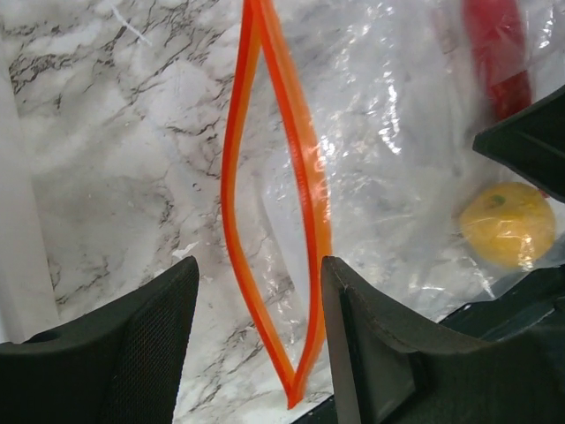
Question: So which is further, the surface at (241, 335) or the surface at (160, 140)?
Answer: The surface at (241, 335).

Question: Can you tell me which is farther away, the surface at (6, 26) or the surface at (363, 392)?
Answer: The surface at (6, 26).

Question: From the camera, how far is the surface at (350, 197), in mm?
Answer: 271 mm.

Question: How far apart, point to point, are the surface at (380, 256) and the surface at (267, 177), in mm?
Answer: 109 mm.

